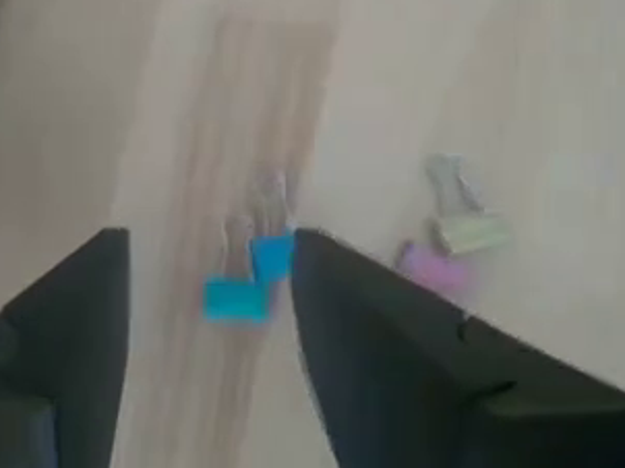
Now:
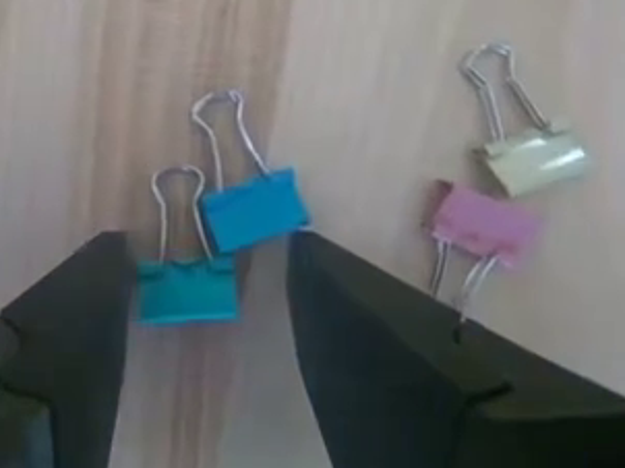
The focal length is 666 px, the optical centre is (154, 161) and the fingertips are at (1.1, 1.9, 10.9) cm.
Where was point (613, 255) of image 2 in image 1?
[524, 295]
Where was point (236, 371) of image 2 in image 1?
[260, 370]
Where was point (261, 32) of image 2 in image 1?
[296, 138]
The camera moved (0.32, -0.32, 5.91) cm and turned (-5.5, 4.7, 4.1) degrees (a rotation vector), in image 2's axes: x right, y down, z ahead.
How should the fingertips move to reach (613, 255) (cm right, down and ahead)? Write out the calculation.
Same point in image 1: (524, 295)
Lens distortion: small
Without the rotation = (524, 295) rotated by (5.5, -4.7, -4.1) degrees = (457, 202)
Shift in x = 457 - 613 = -156 px
Pixels from centre = 457 - 154 = 303 px
Depth = (focal length × move right - pixels from centre × move ahead) / shift = (666 × 0.32 - 303 × 5.91) / (-156) = (213.12 - 1790.73) / (-156) = -1577.61 / (-156) = 10.1 cm
Right of the camera = (x - centre x) × depth / focal length = (613 - 154) × 10.1 / 666 = 7.0 cm
Down from the camera = (y - centre y) × depth / focal length = (255 - 161) × 10.1 / 666 = 1.4 cm
From the fingertips = (right, down, depth) - fingertips = (7.0, 1.4, 10.1) - (1.1, 1.9, 10.9) = (5.9, -0.5, -0.8) cm
Is that point where the fingertips would close? no
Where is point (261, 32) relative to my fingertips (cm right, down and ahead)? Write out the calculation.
Same point in image 1: (296, 138)
Lens distortion: small
Without the rotation = (296, 138) rotated by (5.5, -4.7, -4.1) degrees = (236, 66)
Shift in y = 66 - 32 = 34 px
Pixels from centre = 66 - 161 = -95 px
Depth = (focal length × move down - pixels from centre × move ahead) / shift = (666 × (-0.32) - (-95) × 5.91) / 34 = (-213.12 - (-561.45)) / 34 = 348.33 / 34 = 10.2 cm
Right of the camera = (x - centre x) × depth / focal length = (261 - 154) × 10.2 / 666 = 1.6 cm
Down from the camera = (y - centre y) × depth / focal length = (32 - 161) × 10.2 / 666 = -2.0 cm
From the fingertips = (right, down, depth) - fingertips = (1.6, -2.0, 10.2) - (1.1, 1.9, 10.9) = (0.5, -3.9, -0.7) cm
Is that point where the fingertips would close? no
